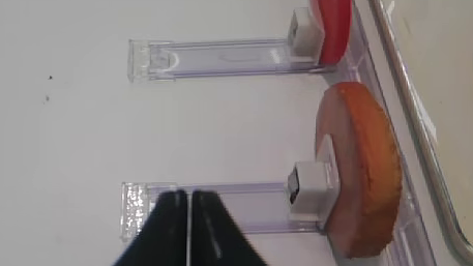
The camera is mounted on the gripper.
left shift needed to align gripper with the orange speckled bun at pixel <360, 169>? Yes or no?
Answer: No
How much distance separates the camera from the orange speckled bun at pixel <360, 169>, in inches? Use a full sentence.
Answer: In camera coordinates, the orange speckled bun at pixel <360, 169> has a depth of 9.9 inches.
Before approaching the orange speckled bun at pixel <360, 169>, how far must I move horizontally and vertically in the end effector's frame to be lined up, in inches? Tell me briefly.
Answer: Move 3.4 inches to the right and 2.2 inches down.
